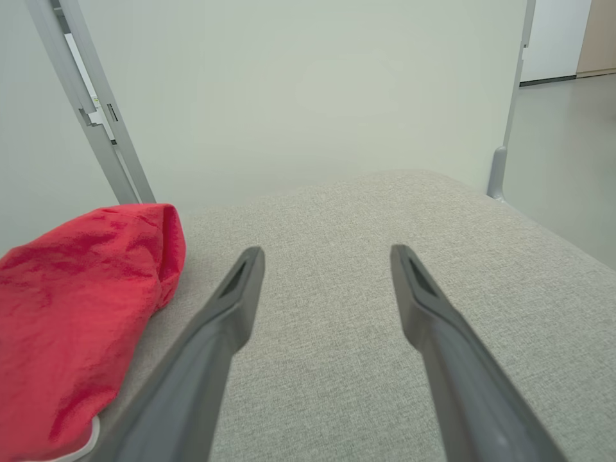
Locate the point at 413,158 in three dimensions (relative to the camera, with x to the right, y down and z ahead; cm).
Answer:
(28.3, -19.2, 84.1)

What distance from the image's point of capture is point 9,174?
654 millimetres

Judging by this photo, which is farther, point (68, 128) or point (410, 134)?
point (410, 134)

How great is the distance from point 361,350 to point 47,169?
0.764 metres

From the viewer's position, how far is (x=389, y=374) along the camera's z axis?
0.209 meters

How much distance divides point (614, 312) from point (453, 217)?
0.169 meters

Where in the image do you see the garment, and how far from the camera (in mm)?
(54, 308), 211 mm

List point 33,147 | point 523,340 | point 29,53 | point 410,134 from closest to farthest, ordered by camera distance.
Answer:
point 523,340 → point 29,53 → point 33,147 → point 410,134

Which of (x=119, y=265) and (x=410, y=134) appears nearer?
(x=119, y=265)

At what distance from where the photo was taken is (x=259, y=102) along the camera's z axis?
2.282 ft

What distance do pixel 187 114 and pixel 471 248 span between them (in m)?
0.615

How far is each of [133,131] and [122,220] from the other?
1.727 feet

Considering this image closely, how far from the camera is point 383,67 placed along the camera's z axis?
717 millimetres

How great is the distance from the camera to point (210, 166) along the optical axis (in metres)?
0.738

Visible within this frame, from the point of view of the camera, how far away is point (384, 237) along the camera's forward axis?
1.116 feet

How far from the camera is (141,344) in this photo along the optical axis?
0.251m

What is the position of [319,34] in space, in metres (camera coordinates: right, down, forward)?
(0.025, -0.411, 0.657)

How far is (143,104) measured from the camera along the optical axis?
65.1 cm
